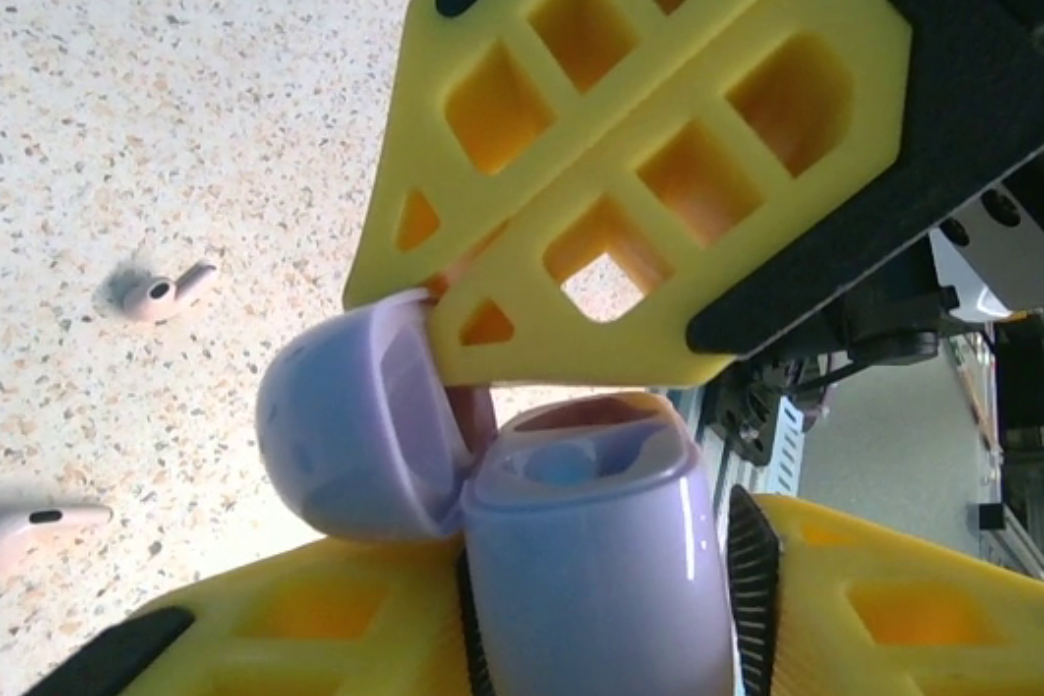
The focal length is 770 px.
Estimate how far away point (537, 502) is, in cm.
6.7
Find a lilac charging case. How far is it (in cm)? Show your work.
Position in the image: (596, 567)
Edges: (473, 585), (719, 551)
Apparent size = √((719 − 473)² + (585 − 551)²) = 248 px
Real size ≈ 2.3 cm
Distance from the camera = focal length × real size ÷ apparent size = 770 × 2.3 ÷ 248 = 7.1 cm
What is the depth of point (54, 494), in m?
0.217
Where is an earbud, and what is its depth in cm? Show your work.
Position in the image: (160, 299)
Edges: (126, 314), (216, 274)
Apparent size = √((216 − 126)² + (314 − 274)²) = 98 px
Real size ≈ 3.0 cm
Distance from the camera = focal length × real size ÷ apparent size = 770 × 3.0 ÷ 98 = 23.6 cm
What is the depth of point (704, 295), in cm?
7.2
